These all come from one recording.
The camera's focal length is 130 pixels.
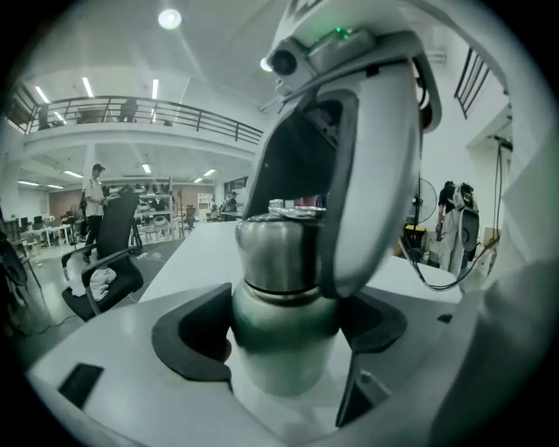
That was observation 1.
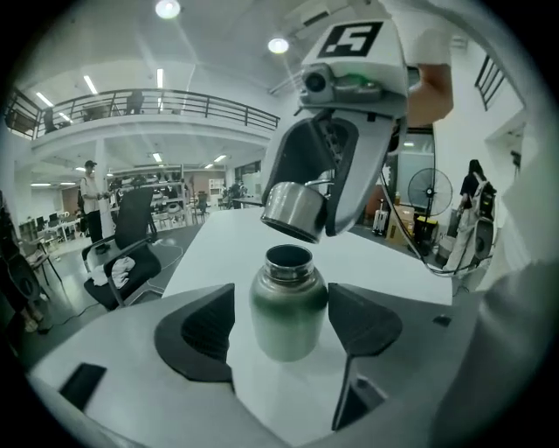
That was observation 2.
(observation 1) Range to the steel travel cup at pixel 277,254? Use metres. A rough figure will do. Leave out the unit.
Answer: 0.06
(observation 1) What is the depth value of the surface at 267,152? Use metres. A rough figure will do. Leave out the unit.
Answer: 0.11
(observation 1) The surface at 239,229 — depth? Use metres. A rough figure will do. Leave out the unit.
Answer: 0.07
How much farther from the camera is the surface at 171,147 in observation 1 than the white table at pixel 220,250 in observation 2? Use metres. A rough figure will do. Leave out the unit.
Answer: 2.25
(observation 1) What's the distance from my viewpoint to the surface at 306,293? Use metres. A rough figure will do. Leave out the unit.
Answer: 0.06
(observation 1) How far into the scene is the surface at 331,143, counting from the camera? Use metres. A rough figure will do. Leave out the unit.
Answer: 0.11
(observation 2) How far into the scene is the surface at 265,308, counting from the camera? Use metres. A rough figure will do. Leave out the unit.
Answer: 0.09
